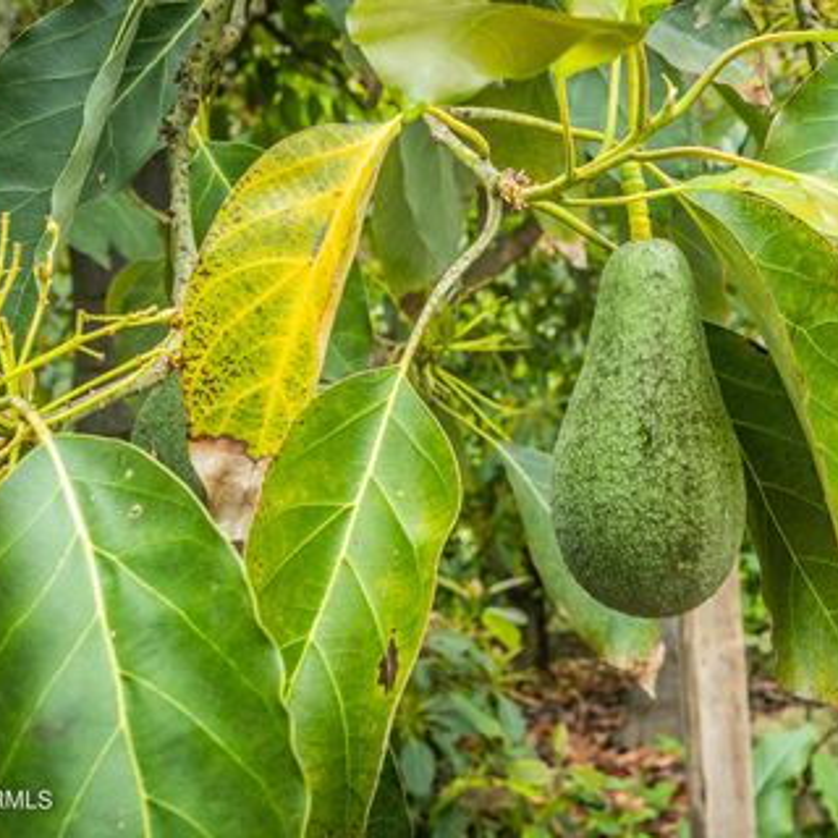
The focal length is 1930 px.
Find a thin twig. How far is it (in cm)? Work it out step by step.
Location: (451, 278)
Opposite edges: (399, 367), (498, 197)
Size in pixels = √((498 − 399)² + (367 − 197)²) = 197 px
Actual size ≈ 6.3 cm
Distance from the camera = focal length × actual size / size in pixels = 1930 × 6.3 / 197 = 61.7 cm
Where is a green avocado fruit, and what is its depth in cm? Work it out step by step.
Location: (648, 446)
Opposite edges: (645, 242), (650, 616)
Size in pixels = √((650 − 645)² + (616 − 242)²) = 374 px
Actual size ≈ 12.1 cm
Distance from the camera = focal length × actual size / size in pixels = 1930 × 12.1 / 374 = 62.4 cm
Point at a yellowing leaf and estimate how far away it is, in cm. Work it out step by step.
Location: (276, 284)
Opposite edges: (218, 436), (333, 127)
Size in pixels = √((333 − 218)² + (436 − 127)²) = 330 px
Actual size ≈ 10.1 cm
Distance from the camera = focal length × actual size / size in pixels = 1930 × 10.1 / 330 = 59.1 cm
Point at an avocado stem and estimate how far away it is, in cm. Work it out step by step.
Location: (637, 205)
Opposite edges: (629, 161), (642, 239)
Size in pixels = √((642 − 629)² + (239 − 161)²) = 79 px
Actual size ≈ 2.7 cm
Distance from the camera = focal length × actual size / size in pixels = 1930 × 2.7 / 79 = 66.0 cm
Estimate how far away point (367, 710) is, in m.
0.57
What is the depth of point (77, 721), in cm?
51.8
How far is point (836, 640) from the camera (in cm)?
66.1
